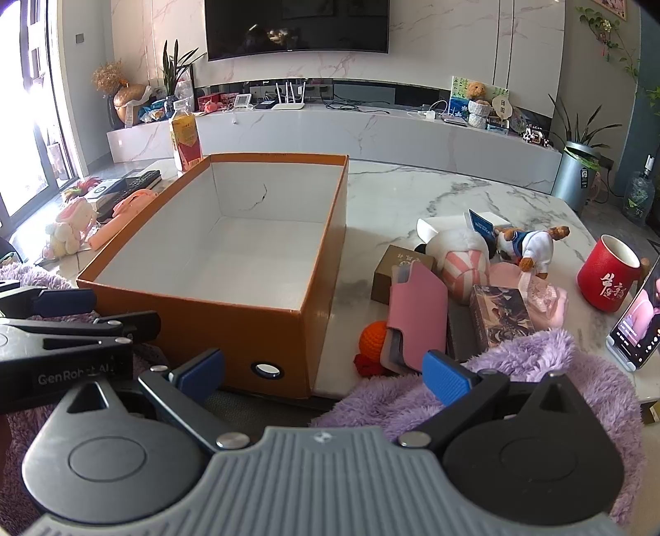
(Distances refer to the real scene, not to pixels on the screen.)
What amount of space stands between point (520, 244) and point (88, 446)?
1.408 ft

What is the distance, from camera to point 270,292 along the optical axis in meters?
0.364

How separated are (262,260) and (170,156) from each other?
2.136 metres

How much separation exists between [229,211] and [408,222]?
0.297 metres

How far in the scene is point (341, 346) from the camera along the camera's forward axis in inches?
12.04

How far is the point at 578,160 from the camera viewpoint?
1190mm

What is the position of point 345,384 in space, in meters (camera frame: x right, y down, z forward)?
(0.018, 0.097, 0.273)

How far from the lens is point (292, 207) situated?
1.541ft

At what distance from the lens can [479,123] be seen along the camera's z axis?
1535mm

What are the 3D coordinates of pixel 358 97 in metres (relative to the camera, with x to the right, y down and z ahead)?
(0.219, -1.205, 1.804)

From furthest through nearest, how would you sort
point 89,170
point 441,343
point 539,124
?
point 89,170 > point 539,124 > point 441,343

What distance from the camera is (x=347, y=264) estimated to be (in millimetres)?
405

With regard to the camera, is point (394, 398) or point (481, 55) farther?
point (481, 55)

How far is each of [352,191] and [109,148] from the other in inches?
106.10

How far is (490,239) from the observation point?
371mm

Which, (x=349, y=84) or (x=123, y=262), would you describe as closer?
(x=123, y=262)

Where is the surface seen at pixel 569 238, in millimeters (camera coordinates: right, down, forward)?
(486, -80, 471)

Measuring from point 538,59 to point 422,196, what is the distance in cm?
180.1

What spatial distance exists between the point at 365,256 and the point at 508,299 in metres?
0.199

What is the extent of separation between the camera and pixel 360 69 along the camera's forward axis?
161.5 cm

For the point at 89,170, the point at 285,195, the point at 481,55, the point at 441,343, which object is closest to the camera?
the point at 441,343

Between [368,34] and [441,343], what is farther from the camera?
[368,34]

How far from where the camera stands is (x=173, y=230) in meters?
0.369
